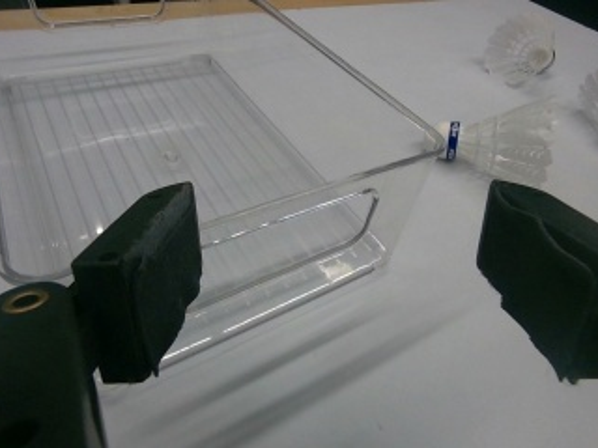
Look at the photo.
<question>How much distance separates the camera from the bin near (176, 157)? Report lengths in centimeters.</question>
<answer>25.7 cm</answer>
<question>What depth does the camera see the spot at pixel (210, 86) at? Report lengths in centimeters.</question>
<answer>32.4 cm</answer>
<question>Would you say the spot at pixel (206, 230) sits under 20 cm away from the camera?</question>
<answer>Yes</answer>
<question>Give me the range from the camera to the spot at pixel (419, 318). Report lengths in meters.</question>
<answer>0.196 m</answer>
